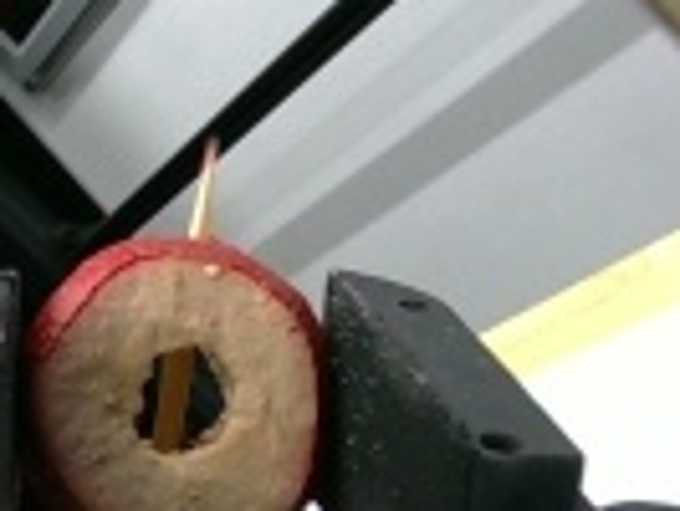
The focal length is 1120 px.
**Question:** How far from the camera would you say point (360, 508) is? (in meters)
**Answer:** approx. 0.097m

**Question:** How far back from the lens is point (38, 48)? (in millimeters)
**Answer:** approx. 1741mm

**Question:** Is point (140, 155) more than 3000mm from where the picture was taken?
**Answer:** no

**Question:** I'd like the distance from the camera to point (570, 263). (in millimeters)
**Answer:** approx. 1738mm

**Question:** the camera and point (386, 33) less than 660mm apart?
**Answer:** no

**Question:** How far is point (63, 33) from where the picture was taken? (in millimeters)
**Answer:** approx. 1718mm

